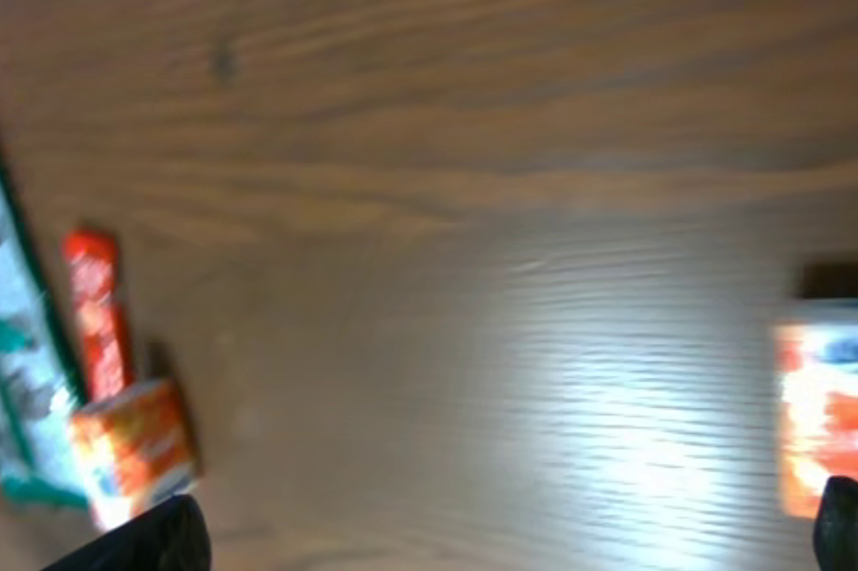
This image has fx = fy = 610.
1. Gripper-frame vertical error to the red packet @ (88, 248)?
You'd move 1.4 in down.
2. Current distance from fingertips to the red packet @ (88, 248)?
Distance is 13.7 in.
